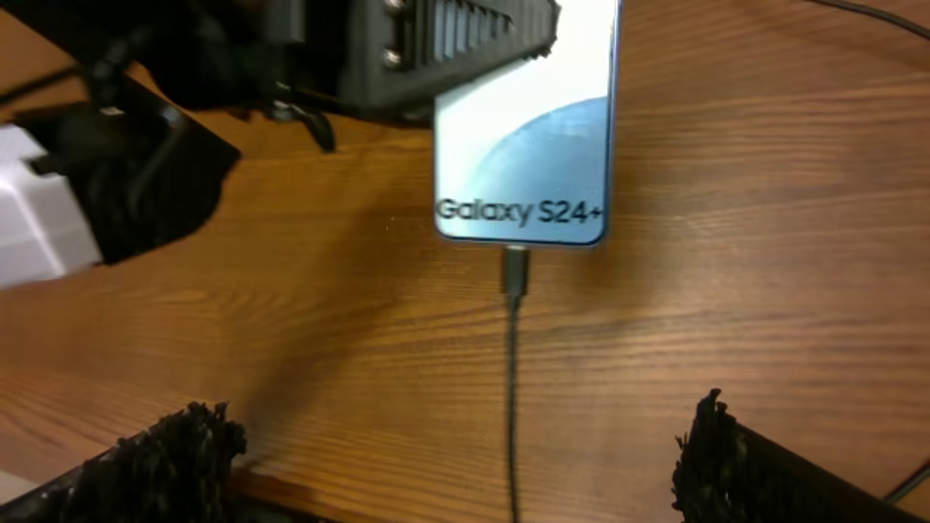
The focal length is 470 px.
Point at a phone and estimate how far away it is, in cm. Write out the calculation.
Position in the image: (525, 121)
Edge pixels: (435, 115), (613, 124)
Apparent size = √((613 - 435)² + (124 - 115)²) = 178 px
Physical size ≈ 7.2 cm
Distance from the camera = focal length × physical size / apparent size = 470 × 7.2 / 178 = 19.0 cm
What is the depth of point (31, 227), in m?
0.193
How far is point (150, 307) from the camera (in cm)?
59.9
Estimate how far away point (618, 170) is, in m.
0.383
